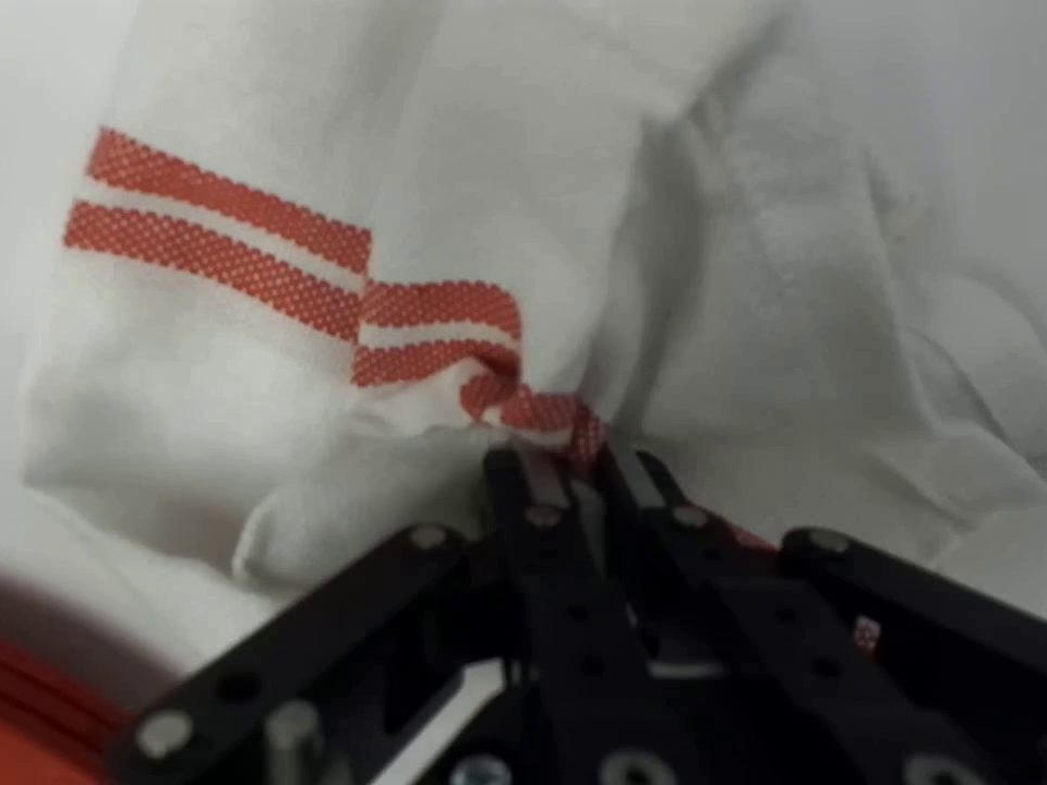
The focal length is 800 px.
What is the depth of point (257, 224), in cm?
14.6
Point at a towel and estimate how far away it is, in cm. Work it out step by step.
Position in the image: (464, 227)
Edge pixels: (46, 302), (1009, 302)
Size in pixels = 1009 - 46 = 963 px
Real size: about 18.6 cm
Depth = focal length * real size / size in pixels = 800 * 18.6 / 963 = 15.5 cm
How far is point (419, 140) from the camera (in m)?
0.141
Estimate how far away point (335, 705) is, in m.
0.092
